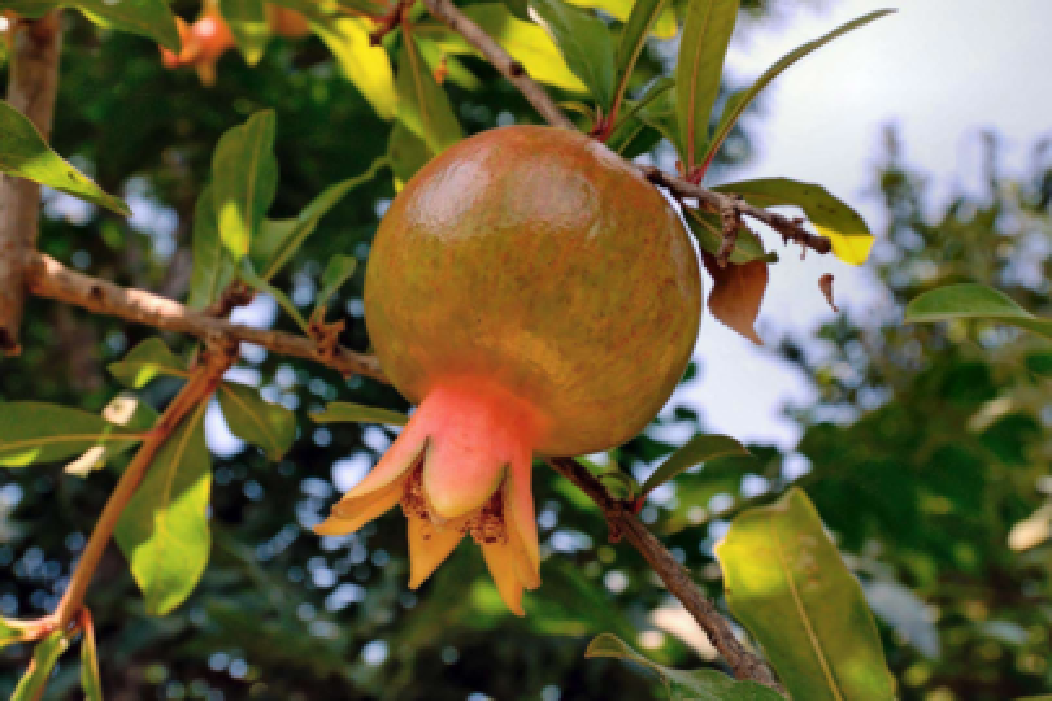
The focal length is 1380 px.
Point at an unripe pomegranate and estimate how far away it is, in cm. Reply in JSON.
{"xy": [520, 336], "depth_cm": 22.1}
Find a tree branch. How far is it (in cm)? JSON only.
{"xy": [481, 37], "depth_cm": 27.5}
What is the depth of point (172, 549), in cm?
34.6
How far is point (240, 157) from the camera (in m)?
0.35
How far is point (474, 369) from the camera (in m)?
0.23
